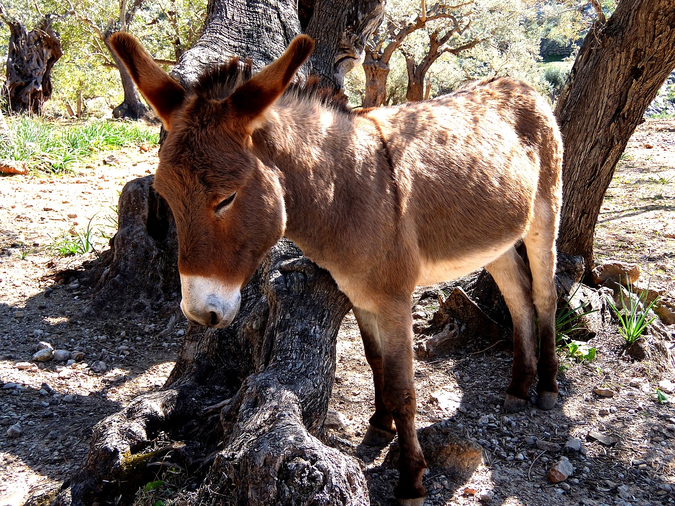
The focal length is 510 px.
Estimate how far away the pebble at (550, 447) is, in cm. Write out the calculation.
Edge pixels: (536, 443), (561, 449)
Physical size: about 14.9 cm
Apparent size = sqrt((561 - 536)^2 + (449 - 443)^2) = 26 px
Distance = focal length * physical size / apparent size = 510 * 14.9 / 26 = 292.3 cm
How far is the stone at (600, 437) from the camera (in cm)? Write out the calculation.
Edge pixels: (587, 433), (615, 443)
Physical size: about 17.2 cm
Apparent size = sqrt((615 - 587)^2 + (443 - 433)^2) = 30 px
Distance = focal length * physical size / apparent size = 510 * 17.2 / 30 = 292.4 cm
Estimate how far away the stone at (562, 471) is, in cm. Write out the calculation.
Edge pixels: (550, 481), (570, 462)
Physical size: about 14.5 cm
Apparent size = sqrt((570 - 550)^2 + (481 - 462)^2) = 28 px
Distance = focal length * physical size / apparent size = 510 * 14.5 / 28 = 264.1 cm
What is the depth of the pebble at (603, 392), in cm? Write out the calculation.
Edge pixels: (592, 390), (614, 393)
Physical size: about 14.5 cm
Apparent size = sqrt((614 - 592)^2 + (393 - 390)^2) = 22 px
Distance = focal length * physical size / apparent size = 510 * 14.5 / 22 = 336.1 cm
